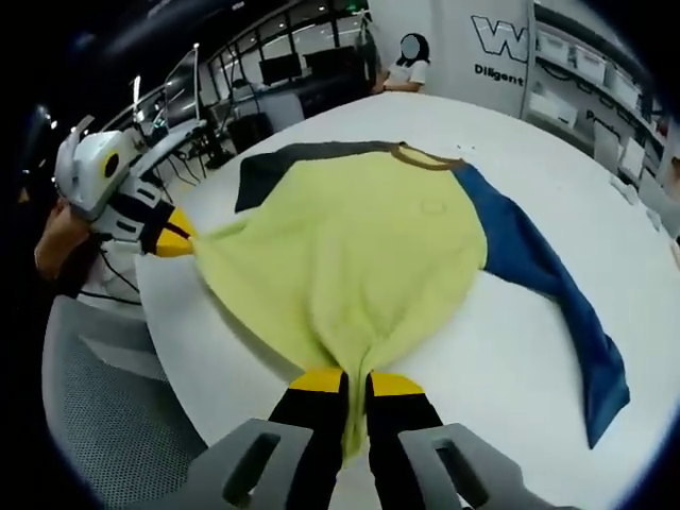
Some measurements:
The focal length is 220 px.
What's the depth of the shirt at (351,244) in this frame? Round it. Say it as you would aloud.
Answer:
Twenty-three centimetres.
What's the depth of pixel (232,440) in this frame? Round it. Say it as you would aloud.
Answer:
Five centimetres.
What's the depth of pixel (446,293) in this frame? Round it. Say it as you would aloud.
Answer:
Eighteen centimetres.
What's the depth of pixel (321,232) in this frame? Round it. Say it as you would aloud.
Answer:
Twenty-four centimetres.
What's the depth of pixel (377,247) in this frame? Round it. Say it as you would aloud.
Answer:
Twenty-three centimetres.
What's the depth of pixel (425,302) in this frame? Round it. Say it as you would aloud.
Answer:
Seventeen centimetres.
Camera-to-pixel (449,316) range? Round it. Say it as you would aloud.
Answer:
Eighteen centimetres.
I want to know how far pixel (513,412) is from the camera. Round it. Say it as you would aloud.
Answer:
Twelve centimetres.
